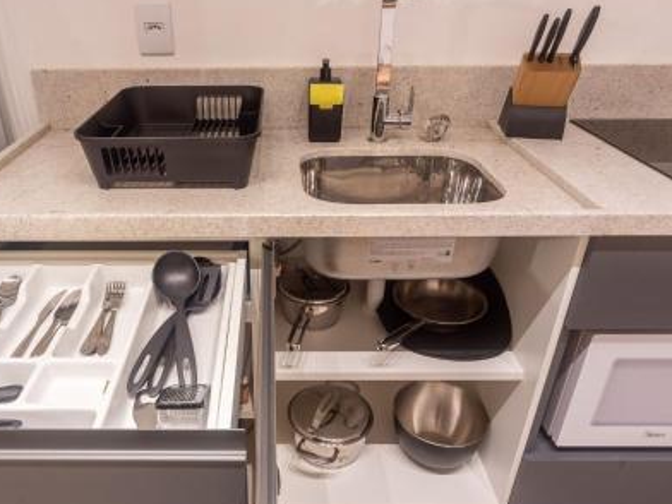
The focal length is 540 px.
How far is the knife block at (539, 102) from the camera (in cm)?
111.8
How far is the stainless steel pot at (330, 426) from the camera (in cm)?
132.1
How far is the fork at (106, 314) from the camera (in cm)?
78.1
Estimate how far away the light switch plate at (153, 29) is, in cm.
119.2
